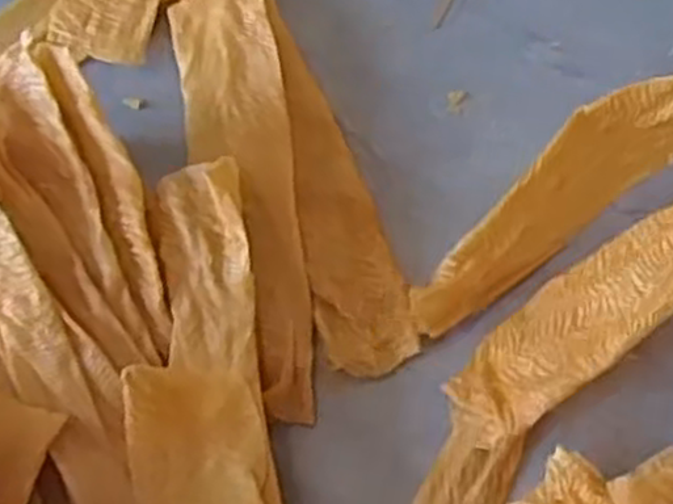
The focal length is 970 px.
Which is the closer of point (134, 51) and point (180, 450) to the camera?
point (180, 450)

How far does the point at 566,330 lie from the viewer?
58.3 cm

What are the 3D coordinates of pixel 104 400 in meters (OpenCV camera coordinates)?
(-0.135, 0.087, 0.595)

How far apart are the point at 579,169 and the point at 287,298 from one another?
20.5 centimetres

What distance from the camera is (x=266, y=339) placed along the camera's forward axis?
2.047 feet

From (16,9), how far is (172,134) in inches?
6.51

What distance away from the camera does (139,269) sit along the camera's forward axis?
24.13 inches

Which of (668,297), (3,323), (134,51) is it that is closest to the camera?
(668,297)

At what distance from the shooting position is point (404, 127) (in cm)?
68.7

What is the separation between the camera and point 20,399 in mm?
589

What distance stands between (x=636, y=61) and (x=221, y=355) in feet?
1.197

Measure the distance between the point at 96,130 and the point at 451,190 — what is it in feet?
0.772

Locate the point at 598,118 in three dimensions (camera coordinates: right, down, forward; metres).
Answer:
(0.168, -0.085, 0.606)

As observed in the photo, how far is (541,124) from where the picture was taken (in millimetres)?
678

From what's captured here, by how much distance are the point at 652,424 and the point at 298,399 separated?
0.225 meters

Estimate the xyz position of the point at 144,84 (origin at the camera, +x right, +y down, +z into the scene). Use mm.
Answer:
(-141, -125, 732)

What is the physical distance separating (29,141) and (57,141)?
2.0cm

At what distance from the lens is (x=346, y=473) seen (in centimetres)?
61.6

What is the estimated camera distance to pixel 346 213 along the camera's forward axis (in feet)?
2.144

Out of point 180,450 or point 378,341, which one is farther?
point 378,341

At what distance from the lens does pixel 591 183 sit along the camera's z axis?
2.035 feet

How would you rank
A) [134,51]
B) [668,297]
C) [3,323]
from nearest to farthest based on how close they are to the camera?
[668,297] < [3,323] < [134,51]

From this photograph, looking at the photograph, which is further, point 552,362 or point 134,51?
point 134,51
